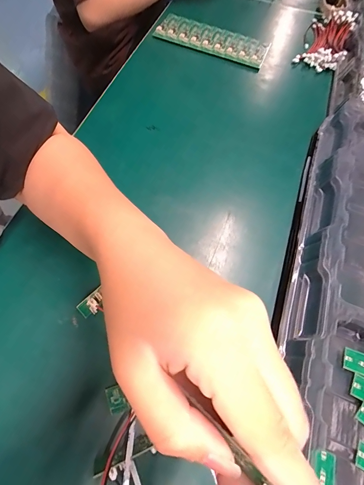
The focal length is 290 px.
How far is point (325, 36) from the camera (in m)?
0.508
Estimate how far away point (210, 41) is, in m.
0.509
